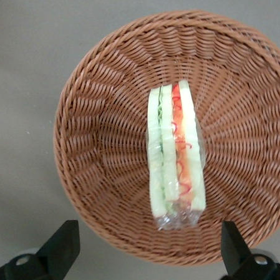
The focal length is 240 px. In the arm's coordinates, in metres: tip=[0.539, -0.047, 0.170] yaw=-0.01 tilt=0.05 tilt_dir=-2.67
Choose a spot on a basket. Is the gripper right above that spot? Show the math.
Basket: pixel (249, 131)
Where the gripper would land: (158, 198)
Error right in the image ~ 0.106 m
Error up in the image ~ 0.043 m
Image right, in the arm's axes = (cos(yaw), sin(yaw)) = (cos(-0.01), sin(-0.01)) = (1.000, -0.010)
Image up, in the arm's axes = (-sin(yaw), cos(yaw)) = (0.010, 1.000)
Move = error right * image right + error up * image up = 0.106 * (1.000, -0.010) + 0.043 * (0.010, 1.000) = (0.106, 0.042) m
Target = tip + move = (0.539, -0.047) + (0.106, 0.042) = (0.645, -0.005) m
Distance to move = sqrt(0.106**2 + 0.042**2) = 0.114 m
Lined up (within 0.02 m)? 0.114 >= 0.02, so no
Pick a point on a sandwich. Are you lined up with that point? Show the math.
Sandwich: pixel (175, 156)
Where the gripper would land: (158, 198)
Error right in the image ~ 0.015 m
Error up in the image ~ 0.032 m
Image right, in the arm's axes = (cos(yaw), sin(yaw)) = (cos(-0.01), sin(-0.01)) = (1.000, -0.010)
Image up, in the arm's axes = (-sin(yaw), cos(yaw)) = (0.010, 1.000)
Move = error right * image right + error up * image up = 0.015 * (1.000, -0.010) + 0.032 * (0.010, 1.000) = (0.015, 0.032) m
Target = tip + move = (0.539, -0.047) + (0.015, 0.032) = (0.554, -0.015) m
Distance to move = sqrt(0.015**2 + 0.032**2) = 0.035 m
Lined up (within 0.02 m)? 0.035 >= 0.02, so no
